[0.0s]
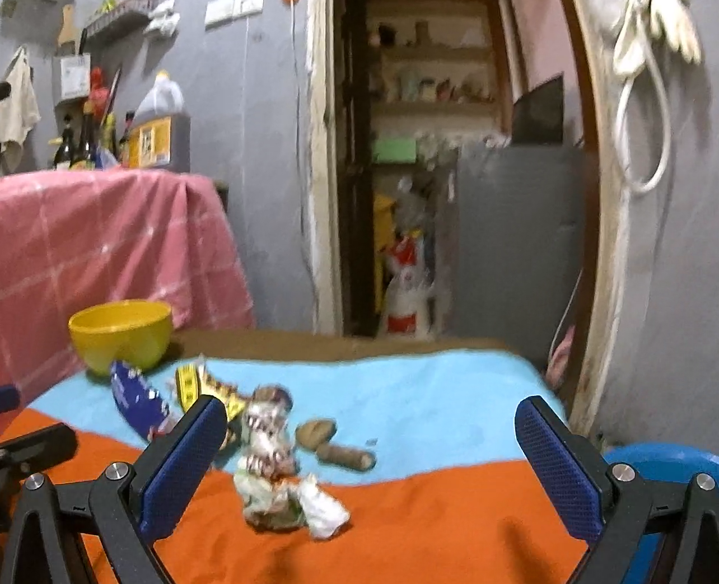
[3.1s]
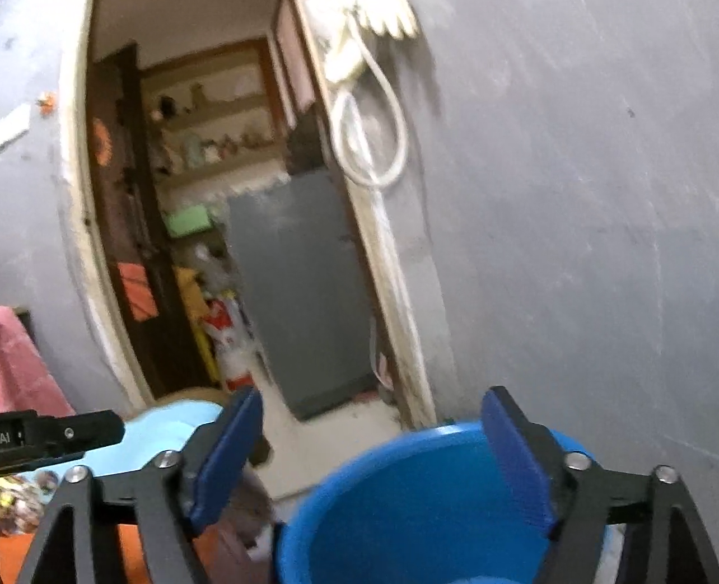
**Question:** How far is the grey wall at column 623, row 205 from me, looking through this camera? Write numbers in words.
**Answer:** thirty-three centimetres

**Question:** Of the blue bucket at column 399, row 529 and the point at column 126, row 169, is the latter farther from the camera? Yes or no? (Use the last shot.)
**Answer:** yes

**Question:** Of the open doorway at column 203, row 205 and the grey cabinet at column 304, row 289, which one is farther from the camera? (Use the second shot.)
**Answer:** the open doorway

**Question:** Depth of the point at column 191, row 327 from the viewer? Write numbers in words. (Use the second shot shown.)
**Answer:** one hundred fifty-two centimetres

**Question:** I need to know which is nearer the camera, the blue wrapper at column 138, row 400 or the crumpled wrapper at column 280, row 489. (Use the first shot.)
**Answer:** the crumpled wrapper

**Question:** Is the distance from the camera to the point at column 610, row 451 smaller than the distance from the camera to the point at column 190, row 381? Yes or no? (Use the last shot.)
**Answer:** yes

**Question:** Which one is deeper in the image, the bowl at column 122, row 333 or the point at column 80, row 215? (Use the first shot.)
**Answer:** the point at column 80, row 215

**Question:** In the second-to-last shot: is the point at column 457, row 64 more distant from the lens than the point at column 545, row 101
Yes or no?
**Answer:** yes

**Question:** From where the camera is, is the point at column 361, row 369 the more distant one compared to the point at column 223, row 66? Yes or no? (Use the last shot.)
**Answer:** no

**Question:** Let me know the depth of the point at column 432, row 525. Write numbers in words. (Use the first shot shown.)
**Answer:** fourteen centimetres

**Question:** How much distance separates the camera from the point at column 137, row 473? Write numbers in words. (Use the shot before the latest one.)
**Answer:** six centimetres

